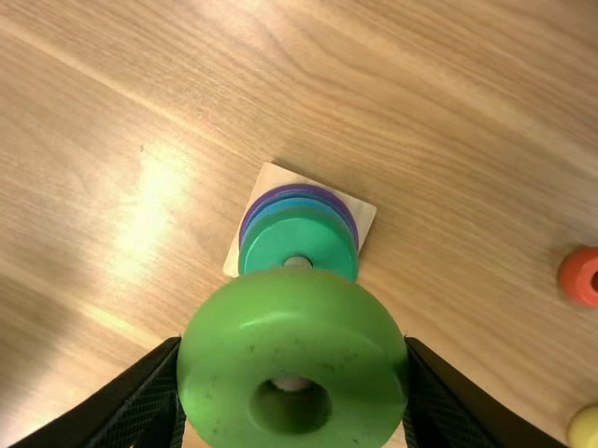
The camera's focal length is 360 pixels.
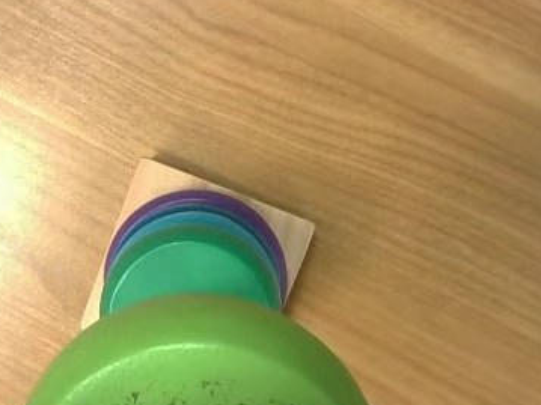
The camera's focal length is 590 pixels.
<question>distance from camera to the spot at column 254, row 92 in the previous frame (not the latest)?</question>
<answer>0.255 m.</answer>
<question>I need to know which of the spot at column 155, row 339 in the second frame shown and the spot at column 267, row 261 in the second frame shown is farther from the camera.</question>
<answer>The spot at column 267, row 261 in the second frame shown, I'd say.</answer>
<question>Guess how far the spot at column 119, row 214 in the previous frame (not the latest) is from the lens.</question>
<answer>It's 0.270 m away.</answer>
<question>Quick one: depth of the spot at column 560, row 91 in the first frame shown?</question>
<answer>The spot at column 560, row 91 in the first frame shown sits about 0.250 m away.</answer>
